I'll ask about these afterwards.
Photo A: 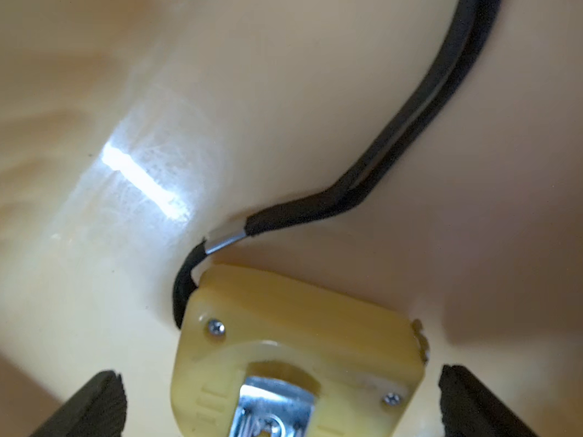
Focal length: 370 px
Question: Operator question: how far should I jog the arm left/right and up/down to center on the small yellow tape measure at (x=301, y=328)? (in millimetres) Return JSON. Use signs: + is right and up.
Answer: {"right_mm": 5, "up_mm": 20}

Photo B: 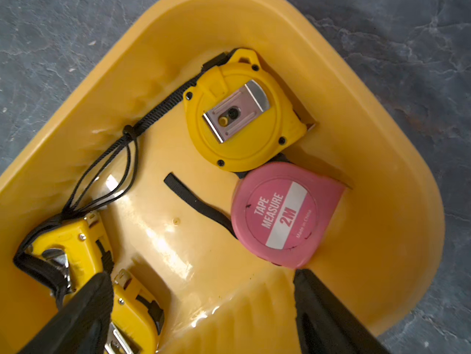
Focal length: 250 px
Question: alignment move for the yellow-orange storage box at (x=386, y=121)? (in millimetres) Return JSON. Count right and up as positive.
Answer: {"right_mm": 72, "up_mm": 54}

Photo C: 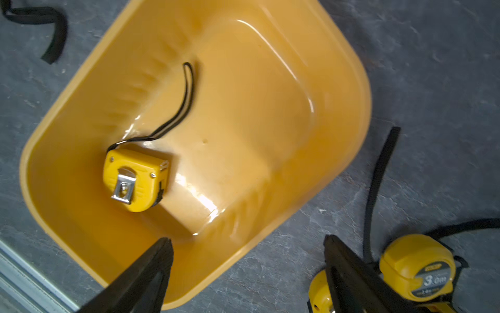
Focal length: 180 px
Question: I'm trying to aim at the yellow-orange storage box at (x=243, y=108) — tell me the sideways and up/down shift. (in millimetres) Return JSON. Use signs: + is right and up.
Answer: {"right_mm": -4, "up_mm": 46}

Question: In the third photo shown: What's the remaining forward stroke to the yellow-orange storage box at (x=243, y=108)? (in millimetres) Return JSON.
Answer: {"value_mm": 110}

